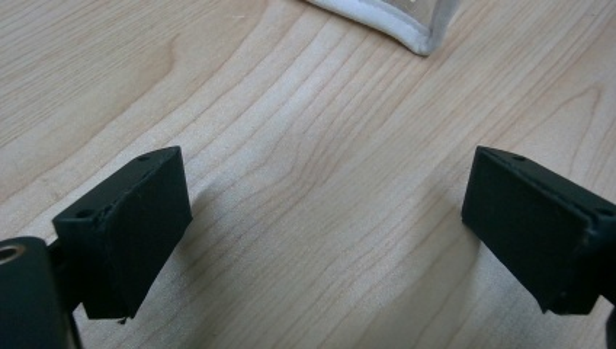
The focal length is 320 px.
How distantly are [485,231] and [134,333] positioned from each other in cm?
9.9

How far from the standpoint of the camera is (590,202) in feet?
0.199

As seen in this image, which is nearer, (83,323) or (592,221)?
(592,221)

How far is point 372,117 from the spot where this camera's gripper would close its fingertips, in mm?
25

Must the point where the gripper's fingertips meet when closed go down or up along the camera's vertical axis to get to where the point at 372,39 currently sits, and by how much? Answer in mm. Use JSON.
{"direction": "up", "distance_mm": 49}

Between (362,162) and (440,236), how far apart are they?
0.034 m

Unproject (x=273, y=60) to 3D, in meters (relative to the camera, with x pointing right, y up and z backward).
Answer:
(-0.013, 0.044, -0.121)

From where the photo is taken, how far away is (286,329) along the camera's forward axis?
8.7 cm

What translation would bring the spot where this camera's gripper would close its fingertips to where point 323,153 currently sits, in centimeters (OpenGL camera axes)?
(0.0, 0.3, 0.0)

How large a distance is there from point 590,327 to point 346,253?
7.0cm

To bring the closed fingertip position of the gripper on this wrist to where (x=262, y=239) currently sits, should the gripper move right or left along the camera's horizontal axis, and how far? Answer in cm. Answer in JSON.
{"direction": "left", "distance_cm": 1.9}

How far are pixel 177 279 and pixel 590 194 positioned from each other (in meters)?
0.103

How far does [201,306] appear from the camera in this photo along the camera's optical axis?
0.089 m

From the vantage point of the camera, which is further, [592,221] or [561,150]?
[561,150]

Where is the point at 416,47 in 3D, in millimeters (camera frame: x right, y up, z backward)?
(42, 49, -122)

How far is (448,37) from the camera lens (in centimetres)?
12.8

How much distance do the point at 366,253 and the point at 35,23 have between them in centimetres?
15.3

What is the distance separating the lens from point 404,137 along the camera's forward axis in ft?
0.362

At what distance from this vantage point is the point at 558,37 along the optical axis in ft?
0.425

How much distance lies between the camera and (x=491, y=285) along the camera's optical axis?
3.67 inches

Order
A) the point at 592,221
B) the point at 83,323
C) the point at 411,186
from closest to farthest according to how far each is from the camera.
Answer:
the point at 592,221 → the point at 83,323 → the point at 411,186

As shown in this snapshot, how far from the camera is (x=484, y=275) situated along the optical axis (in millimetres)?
94

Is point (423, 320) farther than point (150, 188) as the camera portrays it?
Yes

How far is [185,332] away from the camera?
86mm

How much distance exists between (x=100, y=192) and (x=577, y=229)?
0.302ft

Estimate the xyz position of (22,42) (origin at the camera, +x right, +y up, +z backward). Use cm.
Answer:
(-10.9, 5.0, -12.0)

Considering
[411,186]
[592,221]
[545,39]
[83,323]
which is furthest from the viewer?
[545,39]
